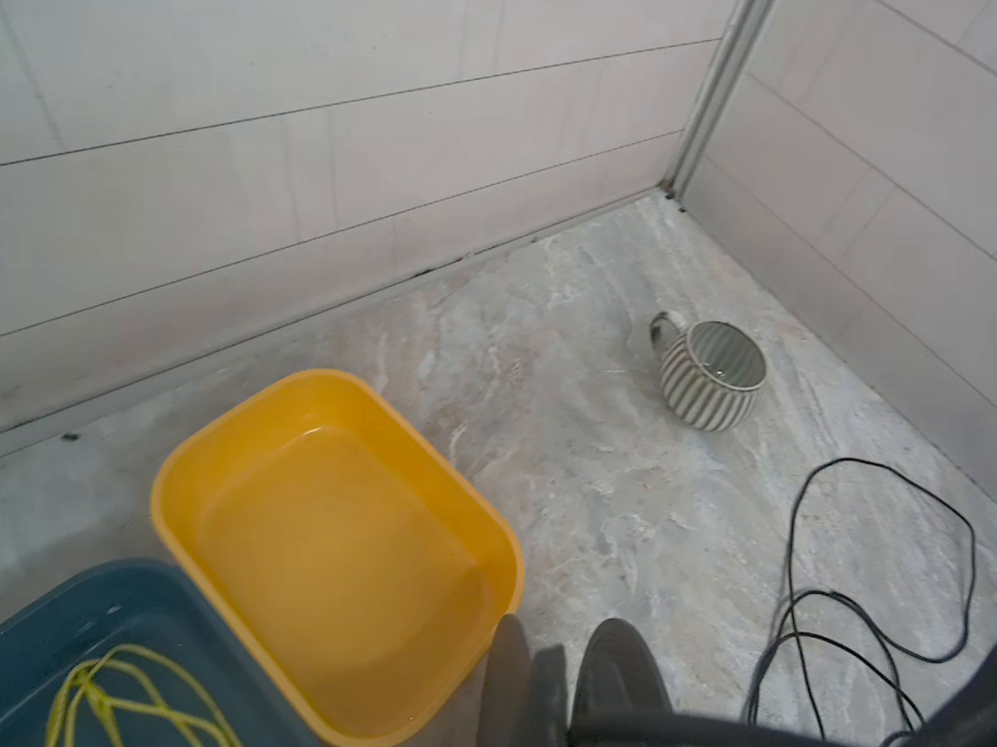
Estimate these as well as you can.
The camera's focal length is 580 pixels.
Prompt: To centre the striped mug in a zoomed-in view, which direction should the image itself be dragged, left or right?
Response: left

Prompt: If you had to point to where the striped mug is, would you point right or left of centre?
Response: right

